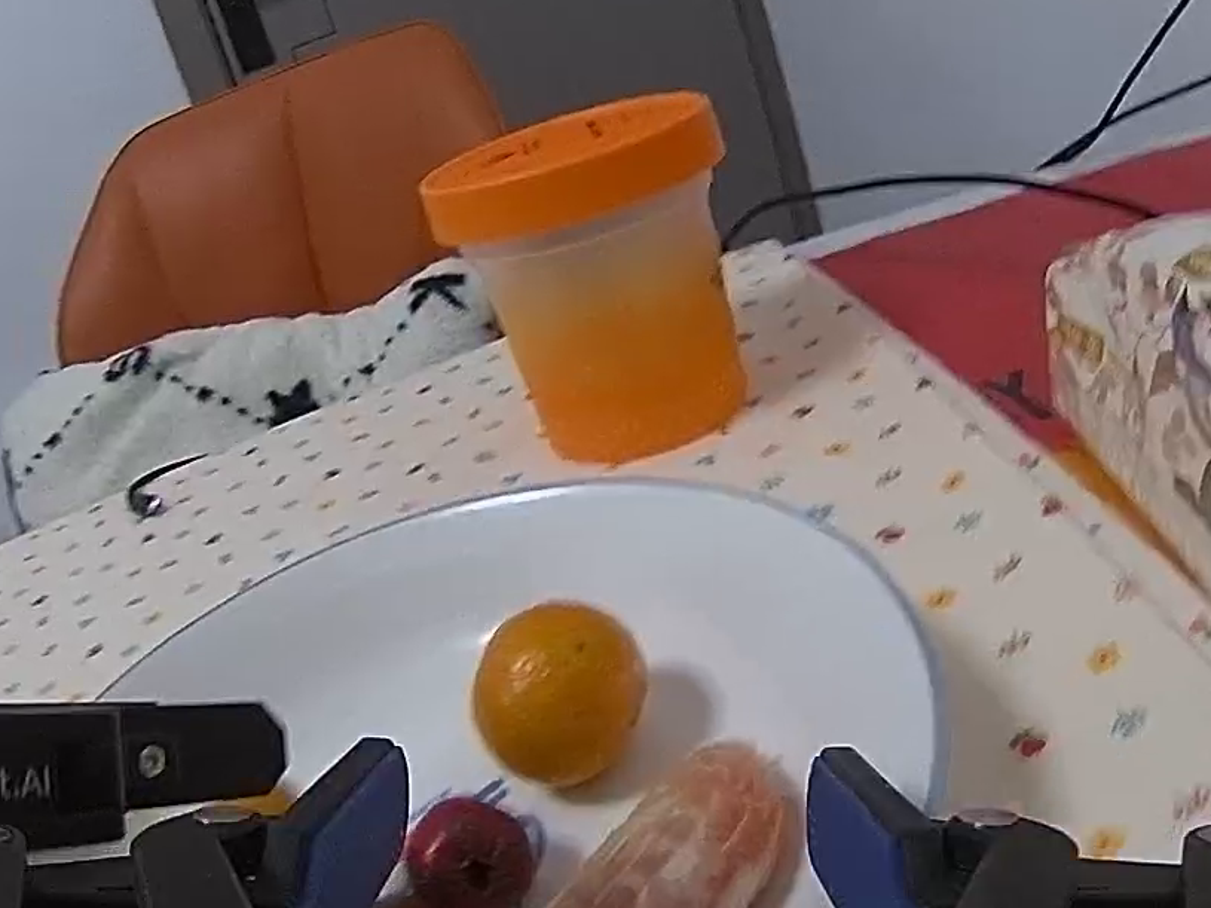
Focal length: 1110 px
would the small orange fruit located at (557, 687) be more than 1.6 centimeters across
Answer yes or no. yes
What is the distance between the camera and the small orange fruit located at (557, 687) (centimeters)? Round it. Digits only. 22
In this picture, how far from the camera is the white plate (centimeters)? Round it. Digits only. 23
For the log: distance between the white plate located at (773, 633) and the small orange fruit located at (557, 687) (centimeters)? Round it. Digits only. 5
